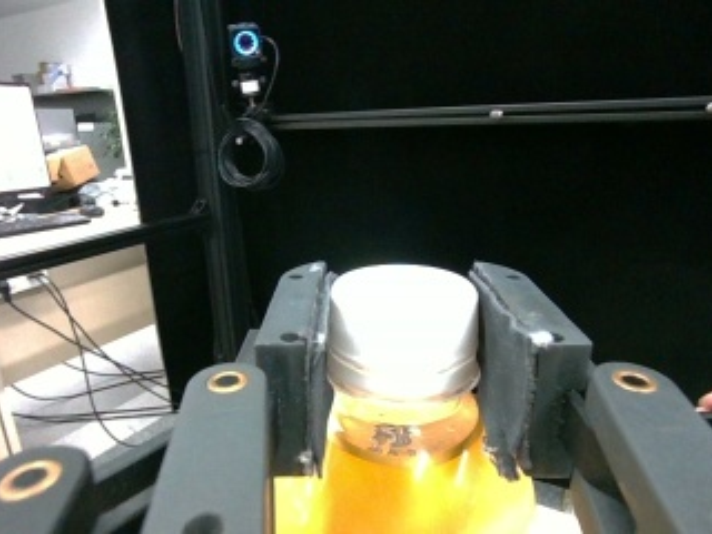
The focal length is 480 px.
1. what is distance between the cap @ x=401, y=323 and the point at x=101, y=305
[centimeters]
Best guess: 170.3 centimeters.
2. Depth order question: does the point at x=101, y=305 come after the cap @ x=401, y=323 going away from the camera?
Yes.
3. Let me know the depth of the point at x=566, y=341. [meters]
That's 0.071 meters.
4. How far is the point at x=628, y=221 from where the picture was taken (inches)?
I'd estimate 37.1 inches.
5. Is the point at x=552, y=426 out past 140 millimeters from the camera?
No.
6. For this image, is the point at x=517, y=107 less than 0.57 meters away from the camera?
No.
